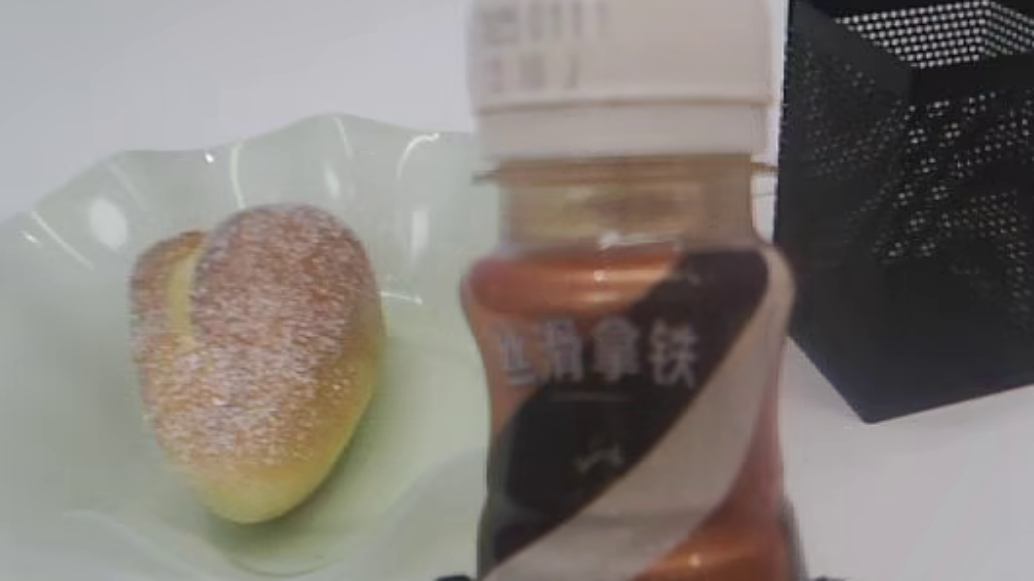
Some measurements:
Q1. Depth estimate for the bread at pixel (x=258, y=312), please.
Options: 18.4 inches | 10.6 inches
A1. 10.6 inches

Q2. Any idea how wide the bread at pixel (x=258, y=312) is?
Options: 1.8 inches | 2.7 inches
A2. 2.7 inches

